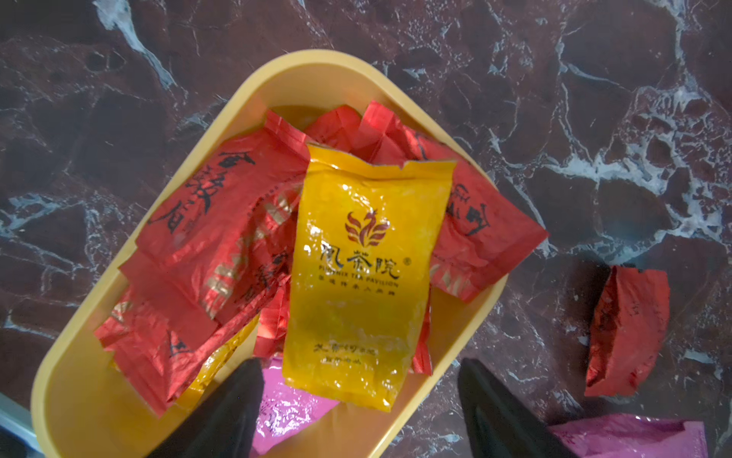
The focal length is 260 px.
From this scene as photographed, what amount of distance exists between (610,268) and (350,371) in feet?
0.799

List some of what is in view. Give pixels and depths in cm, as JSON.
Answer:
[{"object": "loose pink sachet", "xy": [633, 436], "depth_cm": 19.6}, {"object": "loose red sachet", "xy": [626, 333], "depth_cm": 19.5}, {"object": "orange sachet", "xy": [356, 277], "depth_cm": 9.7}]

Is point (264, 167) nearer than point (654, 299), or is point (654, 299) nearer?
point (264, 167)

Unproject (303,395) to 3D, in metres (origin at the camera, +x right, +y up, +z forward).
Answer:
(-0.037, -0.103, 0.167)

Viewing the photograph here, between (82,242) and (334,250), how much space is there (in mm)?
202

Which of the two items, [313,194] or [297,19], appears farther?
[297,19]

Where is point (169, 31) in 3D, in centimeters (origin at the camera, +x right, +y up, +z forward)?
(-12.8, 12.1, 17.2)

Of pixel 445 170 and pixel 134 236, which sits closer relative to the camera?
pixel 445 170

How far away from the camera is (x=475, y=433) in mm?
85

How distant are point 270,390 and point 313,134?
0.152 meters

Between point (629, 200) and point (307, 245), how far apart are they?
273 mm

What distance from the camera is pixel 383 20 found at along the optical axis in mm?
184

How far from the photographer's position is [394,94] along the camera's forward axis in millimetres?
125

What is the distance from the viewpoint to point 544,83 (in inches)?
7.83

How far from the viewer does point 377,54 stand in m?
0.186

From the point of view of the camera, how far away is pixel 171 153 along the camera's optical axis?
0.589 feet

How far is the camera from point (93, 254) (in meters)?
0.181

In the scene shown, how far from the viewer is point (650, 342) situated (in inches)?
7.76
